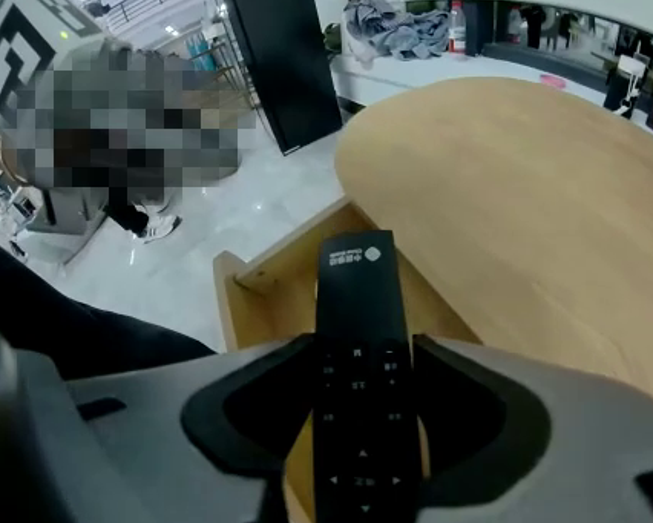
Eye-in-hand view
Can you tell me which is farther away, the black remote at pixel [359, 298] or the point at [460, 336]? The point at [460, 336].
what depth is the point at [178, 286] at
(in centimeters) About 96.9 cm.
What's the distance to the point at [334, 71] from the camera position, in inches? About 45.8 in.
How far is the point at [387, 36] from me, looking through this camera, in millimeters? About 674 mm.
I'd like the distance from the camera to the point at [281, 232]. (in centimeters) About 92.8 cm.
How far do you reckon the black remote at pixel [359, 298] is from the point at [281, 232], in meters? About 0.845 m.
